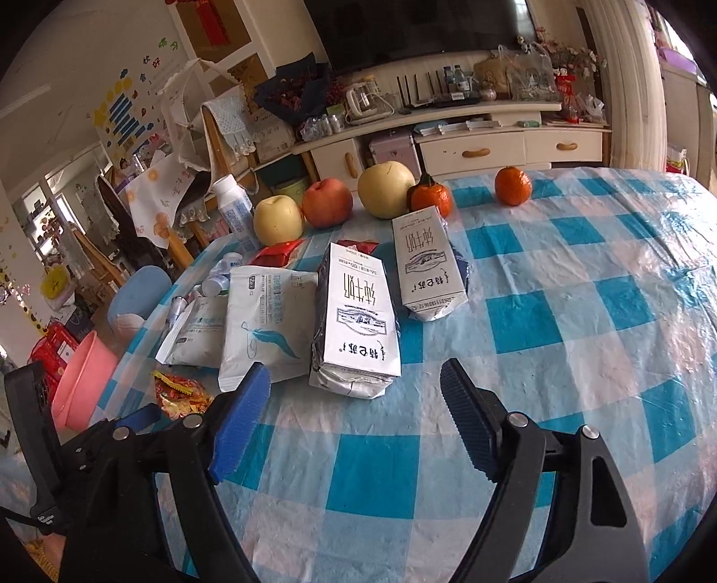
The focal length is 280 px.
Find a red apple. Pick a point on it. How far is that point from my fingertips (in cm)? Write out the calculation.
Where the fingertips would meet: at (356, 368), depth: about 12.9 cm
Red apple: at (327, 205), depth: about 37.8 cm
Ahead = object depth - fingertip depth = 37.8 - 12.9 = 24.9 cm
Right of the fingertips: about -4.0 cm
Down from the fingertips: about -16.1 cm
Distance = sqrt(ahead^2 + right^2 + down^2) = sqrt(24.9^2 + (-4.0)^2 + (-16.1)^2) = 29.9 cm
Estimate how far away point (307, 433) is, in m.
0.182
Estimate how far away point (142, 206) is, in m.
1.072
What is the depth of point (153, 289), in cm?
68.9
